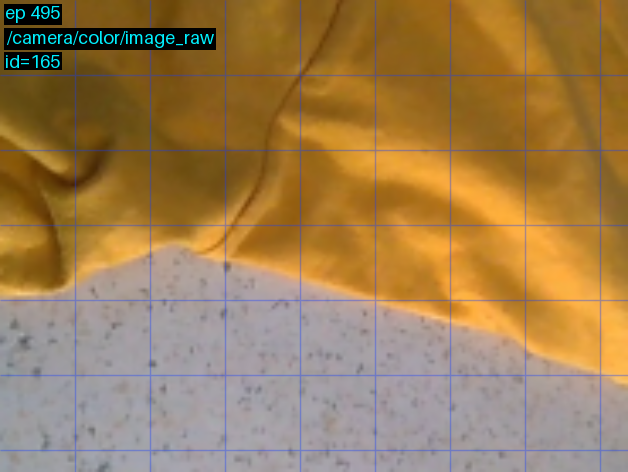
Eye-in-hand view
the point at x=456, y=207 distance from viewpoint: 27.2 cm
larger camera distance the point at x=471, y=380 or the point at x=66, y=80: The point at x=471, y=380
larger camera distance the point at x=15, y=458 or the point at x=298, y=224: The point at x=298, y=224
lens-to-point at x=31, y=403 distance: 20.1 cm
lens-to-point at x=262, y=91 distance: 22.3 cm
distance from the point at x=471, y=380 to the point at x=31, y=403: 18.6 cm
